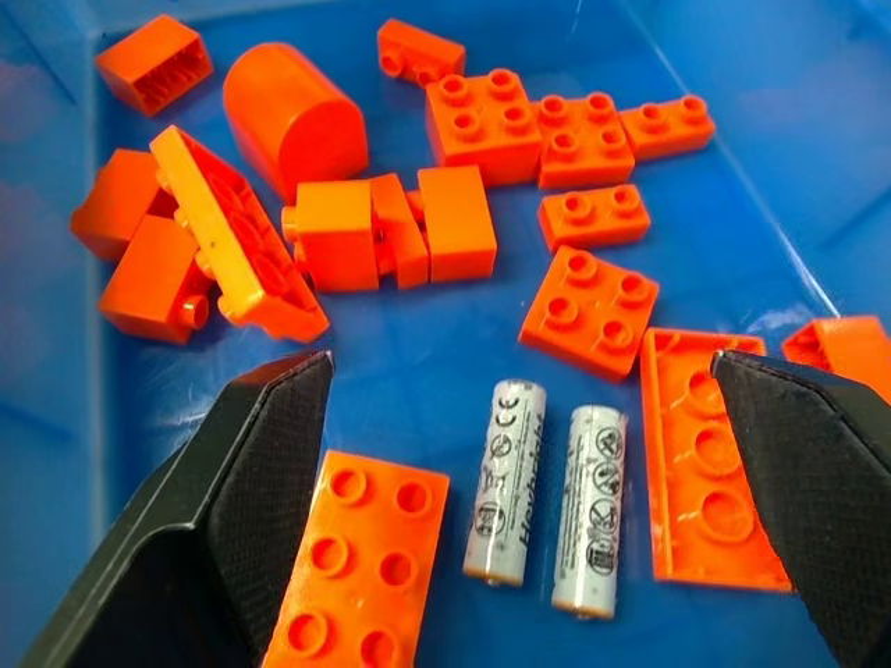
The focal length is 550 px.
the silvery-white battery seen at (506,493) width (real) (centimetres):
1.3
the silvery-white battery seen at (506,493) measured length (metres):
0.051
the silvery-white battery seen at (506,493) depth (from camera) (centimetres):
13.2
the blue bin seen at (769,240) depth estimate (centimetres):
18.1
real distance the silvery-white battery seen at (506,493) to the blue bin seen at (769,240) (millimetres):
126
